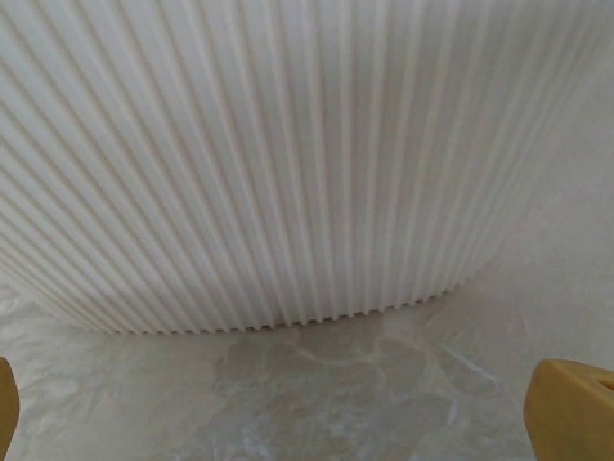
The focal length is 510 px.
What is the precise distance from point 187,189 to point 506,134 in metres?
0.068

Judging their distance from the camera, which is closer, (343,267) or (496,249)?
(343,267)

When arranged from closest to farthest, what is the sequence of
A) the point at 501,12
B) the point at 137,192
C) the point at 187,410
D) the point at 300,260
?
the point at 501,12 → the point at 137,192 → the point at 300,260 → the point at 187,410

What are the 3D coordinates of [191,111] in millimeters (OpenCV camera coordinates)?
(-21, -21, 89)

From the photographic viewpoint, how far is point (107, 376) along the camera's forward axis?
0.557ft

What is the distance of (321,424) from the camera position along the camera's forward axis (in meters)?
0.157

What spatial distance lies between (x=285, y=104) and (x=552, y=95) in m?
0.055

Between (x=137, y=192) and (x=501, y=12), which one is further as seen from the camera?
(x=137, y=192)

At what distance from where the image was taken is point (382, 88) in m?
0.090

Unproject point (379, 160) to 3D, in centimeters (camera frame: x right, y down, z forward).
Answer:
(1.5, -1.5, 10.6)

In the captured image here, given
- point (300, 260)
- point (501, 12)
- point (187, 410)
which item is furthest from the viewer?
point (187, 410)

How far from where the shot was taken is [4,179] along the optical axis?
10.0 cm

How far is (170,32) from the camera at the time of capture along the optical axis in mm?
76

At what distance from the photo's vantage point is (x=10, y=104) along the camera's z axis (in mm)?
85

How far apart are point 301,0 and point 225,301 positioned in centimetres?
9.7

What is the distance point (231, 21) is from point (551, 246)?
151 mm

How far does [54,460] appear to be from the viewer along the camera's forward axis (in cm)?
15.6

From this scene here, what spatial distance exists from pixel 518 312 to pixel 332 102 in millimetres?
115

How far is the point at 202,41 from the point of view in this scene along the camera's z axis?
0.078 m

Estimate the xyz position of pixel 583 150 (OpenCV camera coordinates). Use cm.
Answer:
(11.0, -3.2, 20.9)

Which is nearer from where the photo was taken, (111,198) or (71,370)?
(111,198)

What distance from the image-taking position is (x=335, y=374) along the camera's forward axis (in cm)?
16.5

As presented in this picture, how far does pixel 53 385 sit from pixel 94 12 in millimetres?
141
